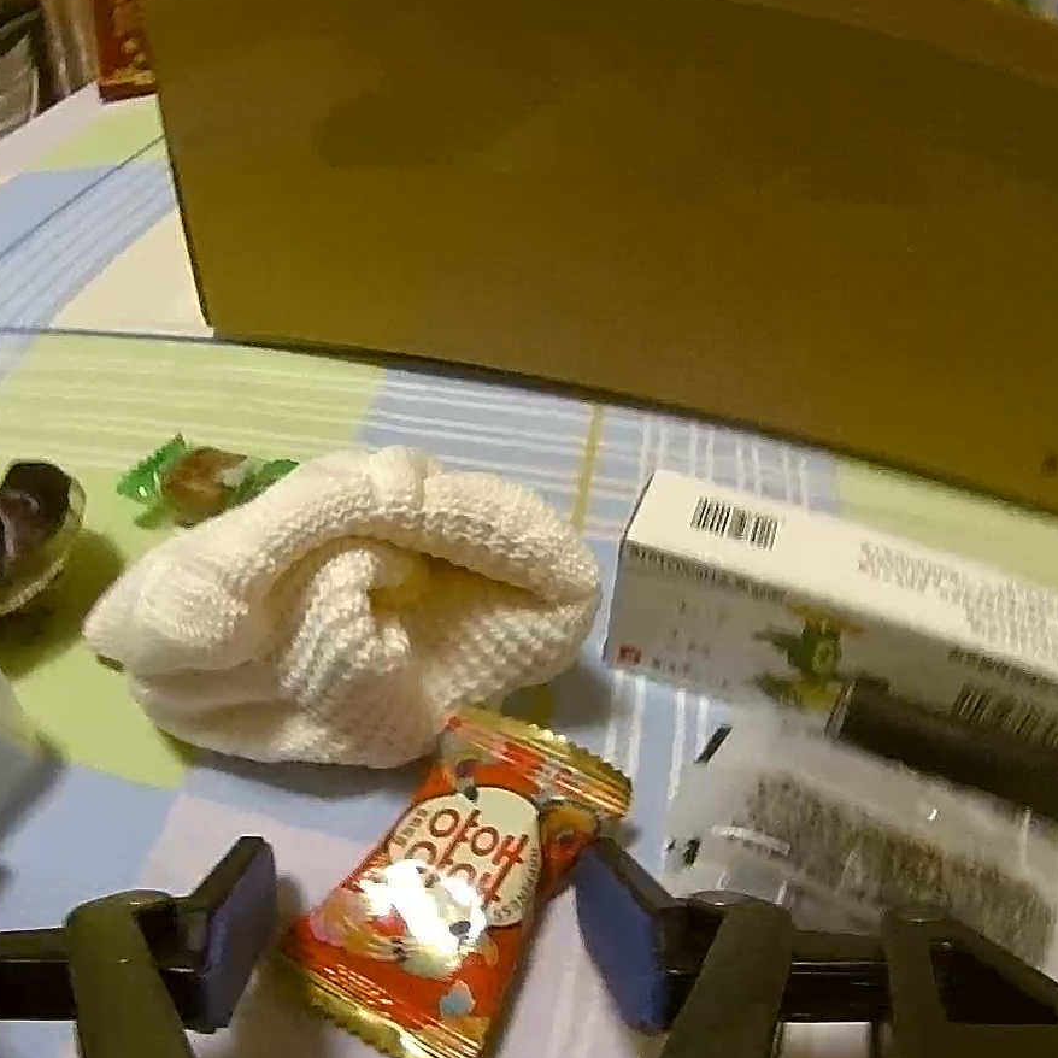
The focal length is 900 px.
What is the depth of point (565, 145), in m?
0.208
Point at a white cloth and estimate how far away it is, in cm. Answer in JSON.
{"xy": [354, 617], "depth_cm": 15.2}
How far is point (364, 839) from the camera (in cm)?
17.5
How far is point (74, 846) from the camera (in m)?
0.175
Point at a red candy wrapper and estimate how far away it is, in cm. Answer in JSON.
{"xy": [457, 894], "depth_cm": 14.8}
